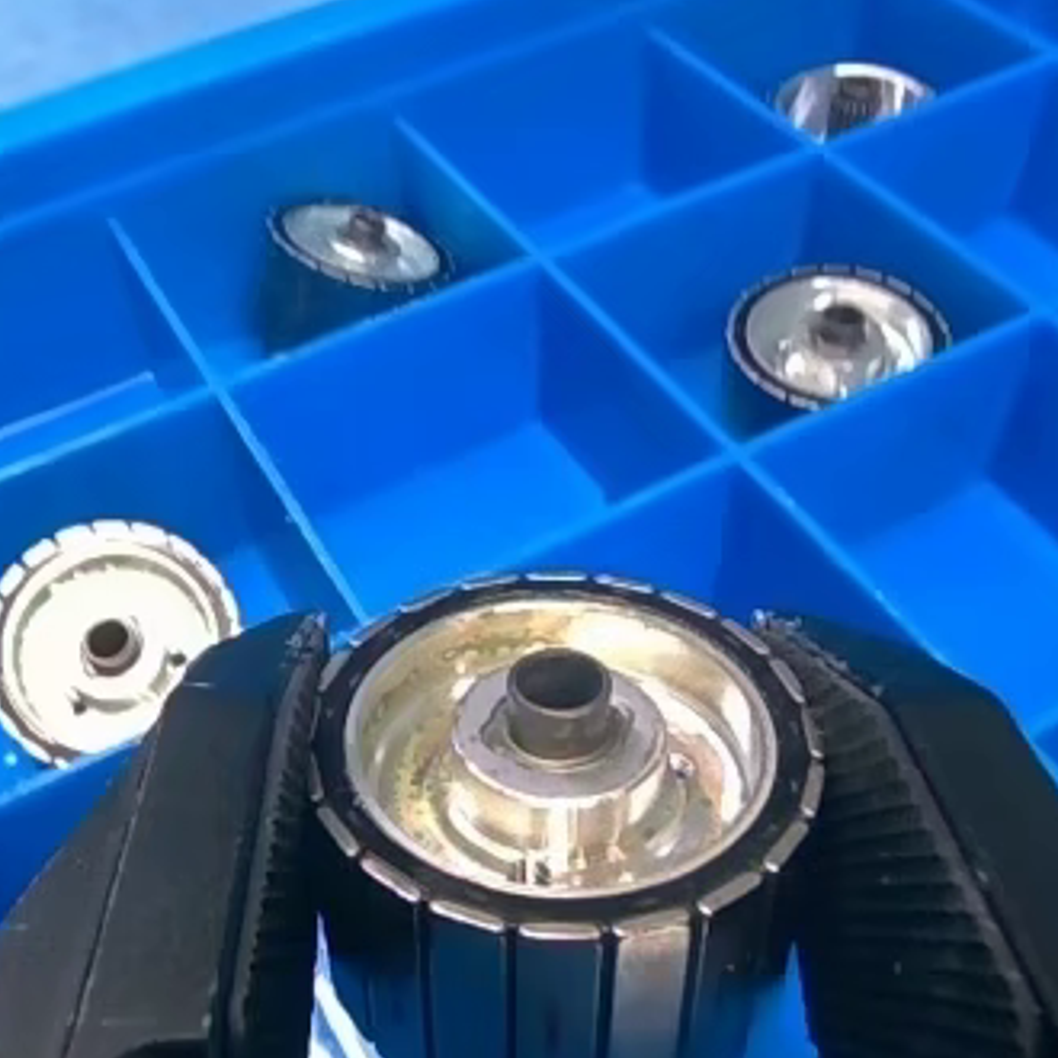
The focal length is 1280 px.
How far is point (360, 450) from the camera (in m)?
0.196
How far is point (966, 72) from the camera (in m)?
0.225
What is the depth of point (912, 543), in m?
0.197
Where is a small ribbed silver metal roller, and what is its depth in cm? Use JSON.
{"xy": [565, 767], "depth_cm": 8.1}
